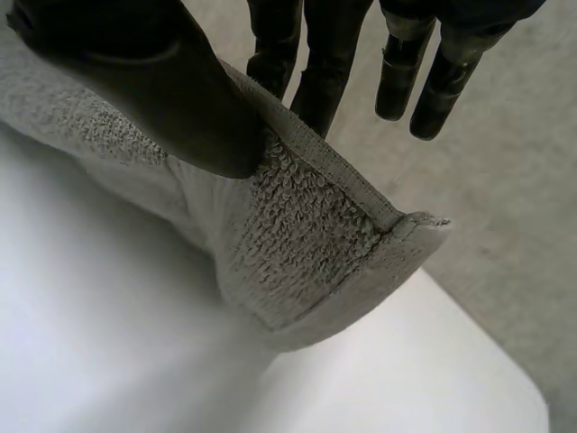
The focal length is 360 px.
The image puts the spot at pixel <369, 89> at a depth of 0.704 m.
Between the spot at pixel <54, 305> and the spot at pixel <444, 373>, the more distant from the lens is the spot at pixel <444, 373>.
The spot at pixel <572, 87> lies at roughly 0.527 m from the camera.
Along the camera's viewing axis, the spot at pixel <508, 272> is 0.612 m out.
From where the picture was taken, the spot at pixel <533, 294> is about 0.596 m away.
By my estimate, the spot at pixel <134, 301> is 0.335 m from the camera.
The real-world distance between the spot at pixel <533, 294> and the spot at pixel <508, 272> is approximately 0.049 m.
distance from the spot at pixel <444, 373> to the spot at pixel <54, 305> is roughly 0.502 m
